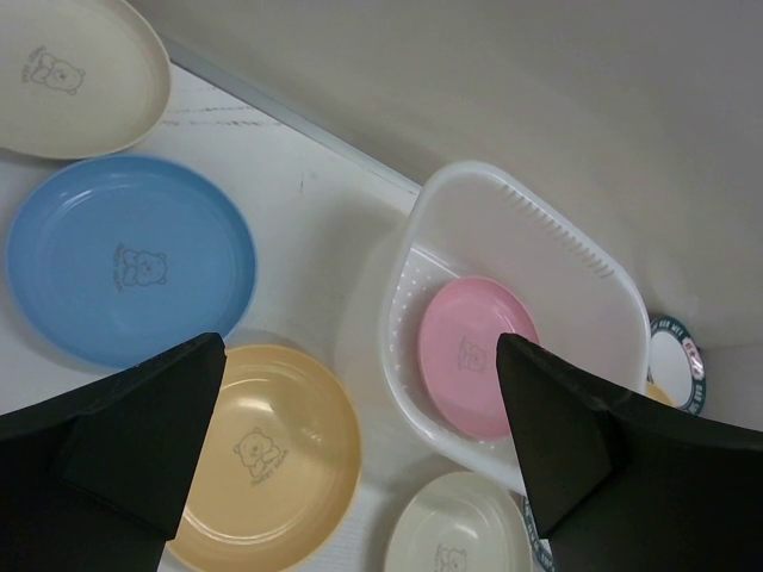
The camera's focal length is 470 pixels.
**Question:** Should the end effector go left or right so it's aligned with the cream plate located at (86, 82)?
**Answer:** left

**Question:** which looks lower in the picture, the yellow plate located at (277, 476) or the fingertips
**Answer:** the yellow plate located at (277, 476)

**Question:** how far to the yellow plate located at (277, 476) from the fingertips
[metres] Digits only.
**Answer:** 0.338

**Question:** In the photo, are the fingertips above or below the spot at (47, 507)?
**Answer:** above

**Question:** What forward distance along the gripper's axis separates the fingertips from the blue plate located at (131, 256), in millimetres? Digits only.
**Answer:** 207

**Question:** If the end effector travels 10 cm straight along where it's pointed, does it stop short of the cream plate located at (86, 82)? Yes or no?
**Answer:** yes

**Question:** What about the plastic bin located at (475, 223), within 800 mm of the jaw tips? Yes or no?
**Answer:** yes

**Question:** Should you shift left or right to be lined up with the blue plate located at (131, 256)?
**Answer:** left

